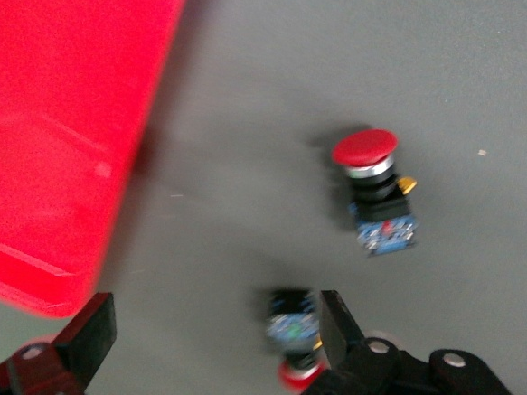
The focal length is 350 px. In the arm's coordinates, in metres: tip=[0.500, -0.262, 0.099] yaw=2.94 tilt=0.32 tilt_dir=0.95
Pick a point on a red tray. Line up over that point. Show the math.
Red tray: at (60, 44)
Going straight down, the gripper lands at: (245, 210)
Offset right in the image ≈ -0.124 m
Offset up in the image ≈ 0.121 m
Image right, in the arm's axes = (cos(yaw), sin(yaw)) = (cos(2.94), sin(2.94)) = (-0.980, 0.200)
Image up, in the arm's axes = (-sin(yaw), cos(yaw)) = (-0.200, -0.980)
Move = offset right × image right + offset up × image up = -0.124 × (-0.980, 0.200) + 0.121 × (-0.200, -0.980) = (0.097, -0.143) m
New position = tip + move = (0.500, -0.262) + (0.097, -0.143) = (0.597, -0.405) m
Distance to move = √(0.097² + (-0.143)²) = 0.173 m
Lined up already (within 0.02 m)? 0.173 ≥ 0.02, so no
